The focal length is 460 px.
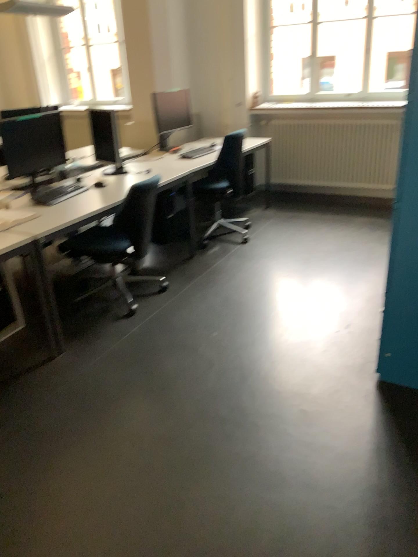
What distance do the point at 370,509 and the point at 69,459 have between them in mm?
1179

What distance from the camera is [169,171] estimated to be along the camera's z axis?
11.0 feet

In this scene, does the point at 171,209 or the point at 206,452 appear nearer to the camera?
the point at 206,452

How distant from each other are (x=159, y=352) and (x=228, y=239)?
5.75ft

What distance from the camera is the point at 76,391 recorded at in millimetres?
2316

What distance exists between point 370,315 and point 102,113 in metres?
2.39

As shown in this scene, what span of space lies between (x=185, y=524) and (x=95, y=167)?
254 centimetres

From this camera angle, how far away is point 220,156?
4.01 metres

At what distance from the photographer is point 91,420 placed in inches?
83.8

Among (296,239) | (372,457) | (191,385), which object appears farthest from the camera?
(296,239)

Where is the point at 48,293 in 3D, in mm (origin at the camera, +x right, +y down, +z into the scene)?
(-893, 119, 2590)

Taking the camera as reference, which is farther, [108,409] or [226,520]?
[108,409]

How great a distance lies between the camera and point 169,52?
4.62m

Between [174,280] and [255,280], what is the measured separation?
59 cm

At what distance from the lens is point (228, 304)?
3.07 meters

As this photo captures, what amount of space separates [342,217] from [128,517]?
3.51 metres

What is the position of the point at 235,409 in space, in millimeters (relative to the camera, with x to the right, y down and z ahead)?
(125, 631, 2145)

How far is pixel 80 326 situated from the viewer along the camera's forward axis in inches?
115

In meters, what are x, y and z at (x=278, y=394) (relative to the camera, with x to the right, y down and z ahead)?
(0.34, 0.58, 2.23)

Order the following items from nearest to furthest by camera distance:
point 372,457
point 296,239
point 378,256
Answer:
point 372,457
point 378,256
point 296,239

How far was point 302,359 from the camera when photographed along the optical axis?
246 centimetres

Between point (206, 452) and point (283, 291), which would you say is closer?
point (206, 452)

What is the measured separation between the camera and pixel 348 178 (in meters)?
4.96
